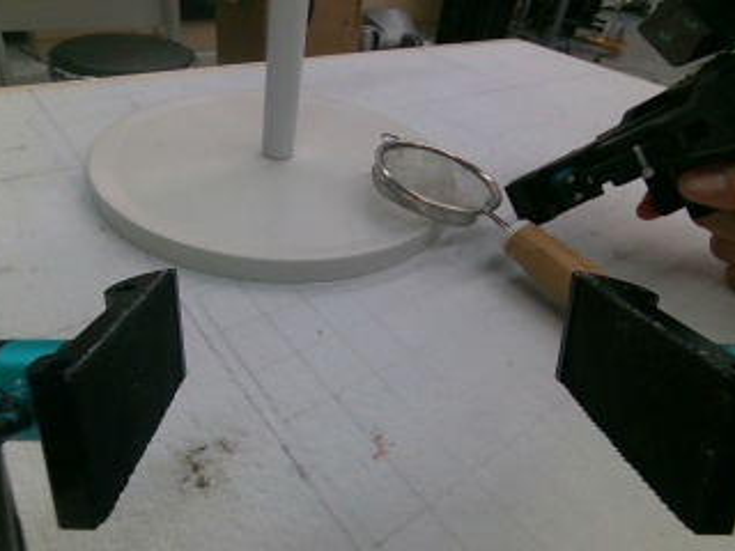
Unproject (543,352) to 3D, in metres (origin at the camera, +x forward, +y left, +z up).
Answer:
(0.213, -0.072, -0.032)

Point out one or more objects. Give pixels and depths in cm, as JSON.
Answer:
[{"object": "strainer", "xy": [435, 184], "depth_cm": 28.6}]

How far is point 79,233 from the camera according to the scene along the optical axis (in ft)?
0.736

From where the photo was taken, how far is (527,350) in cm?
21.3

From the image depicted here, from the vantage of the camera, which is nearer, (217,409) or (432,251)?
(217,409)

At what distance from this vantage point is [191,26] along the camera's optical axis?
7.653 feet

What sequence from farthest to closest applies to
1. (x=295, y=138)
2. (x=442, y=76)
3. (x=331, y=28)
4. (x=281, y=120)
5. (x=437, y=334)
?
(x=331, y=28) > (x=442, y=76) > (x=295, y=138) > (x=281, y=120) > (x=437, y=334)

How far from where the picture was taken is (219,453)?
15.2 centimetres

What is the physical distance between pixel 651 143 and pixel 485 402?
0.135 metres

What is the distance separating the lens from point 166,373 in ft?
0.280

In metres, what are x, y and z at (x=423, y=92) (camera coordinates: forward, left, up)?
(0.453, -0.049, 0.164)

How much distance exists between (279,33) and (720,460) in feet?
0.813

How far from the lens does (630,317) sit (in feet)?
0.278

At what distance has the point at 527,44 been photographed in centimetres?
66.5

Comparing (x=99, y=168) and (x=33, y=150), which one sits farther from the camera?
(x=33, y=150)

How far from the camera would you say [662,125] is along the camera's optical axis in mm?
221

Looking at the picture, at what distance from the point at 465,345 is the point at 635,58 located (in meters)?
3.996

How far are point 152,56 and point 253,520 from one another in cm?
115.8
